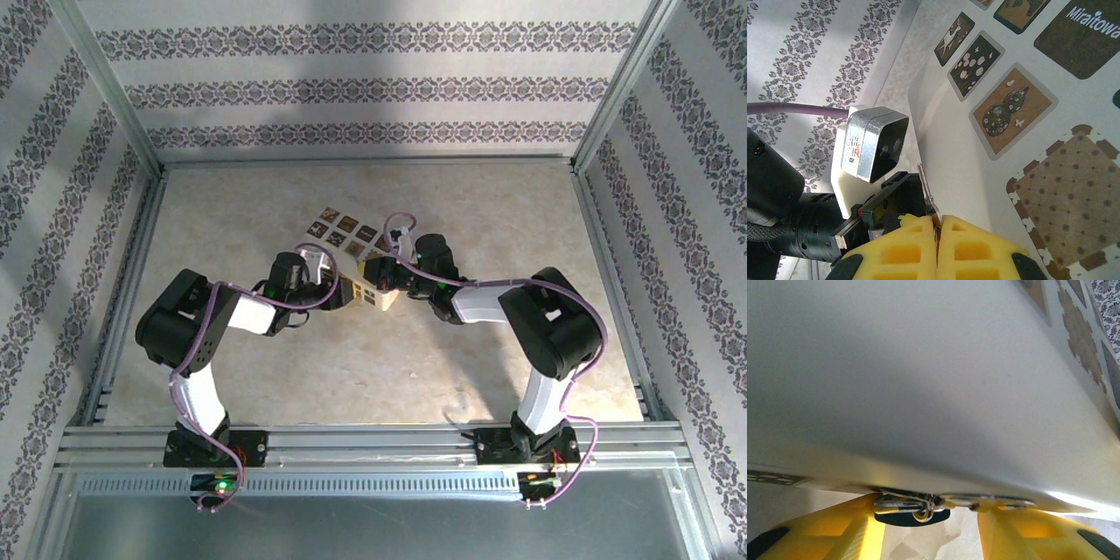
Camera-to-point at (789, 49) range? ~54.3 centimeters.
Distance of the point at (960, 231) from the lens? ~7.7 centimeters.
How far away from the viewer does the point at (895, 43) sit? ~66.1 centimeters.
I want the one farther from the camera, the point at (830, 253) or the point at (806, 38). The point at (806, 38).
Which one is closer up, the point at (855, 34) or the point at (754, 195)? The point at (754, 195).
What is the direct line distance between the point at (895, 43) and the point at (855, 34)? ~11.1 centimeters.
